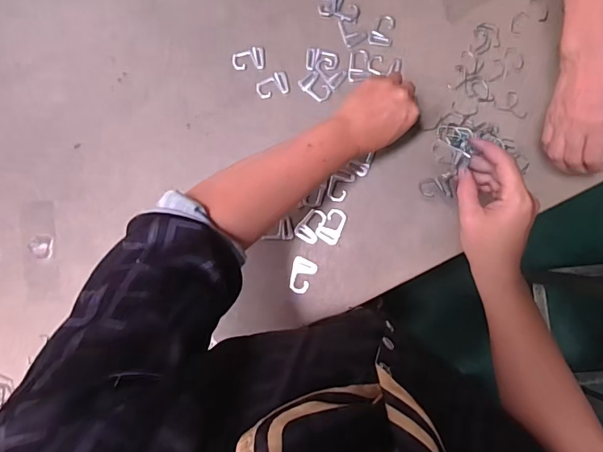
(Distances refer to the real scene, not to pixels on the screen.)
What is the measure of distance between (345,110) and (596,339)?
4.012ft

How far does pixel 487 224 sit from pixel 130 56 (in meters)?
0.52

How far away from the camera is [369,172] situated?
1.903 feet

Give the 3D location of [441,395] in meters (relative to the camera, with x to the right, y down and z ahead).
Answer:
(0.109, 0.132, 0.348)

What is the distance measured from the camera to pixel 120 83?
0.63m

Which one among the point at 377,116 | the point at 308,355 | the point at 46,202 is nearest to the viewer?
the point at 308,355

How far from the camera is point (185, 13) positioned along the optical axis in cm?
62.4

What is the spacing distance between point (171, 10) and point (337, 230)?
0.37 m

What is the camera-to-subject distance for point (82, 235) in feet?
2.04

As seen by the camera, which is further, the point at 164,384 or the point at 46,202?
the point at 46,202

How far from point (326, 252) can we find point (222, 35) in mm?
321

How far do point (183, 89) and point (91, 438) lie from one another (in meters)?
0.49

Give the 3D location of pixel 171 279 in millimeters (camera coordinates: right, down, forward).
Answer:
(-94, 39, 338)

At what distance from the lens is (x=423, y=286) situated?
1.35 metres

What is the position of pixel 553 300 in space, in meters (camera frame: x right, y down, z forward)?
(0.774, 0.230, 1.341)

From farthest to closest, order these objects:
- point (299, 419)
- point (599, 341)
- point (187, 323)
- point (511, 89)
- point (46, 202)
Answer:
point (599, 341) → point (46, 202) → point (511, 89) → point (187, 323) → point (299, 419)

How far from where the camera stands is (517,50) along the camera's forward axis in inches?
22.45

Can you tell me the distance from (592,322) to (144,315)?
1.40 meters

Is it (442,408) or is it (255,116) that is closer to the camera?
(442,408)

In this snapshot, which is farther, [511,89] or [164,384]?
[511,89]

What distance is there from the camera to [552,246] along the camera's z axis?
4.909 ft

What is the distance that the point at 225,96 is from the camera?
2.022 feet

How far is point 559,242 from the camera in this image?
1485mm
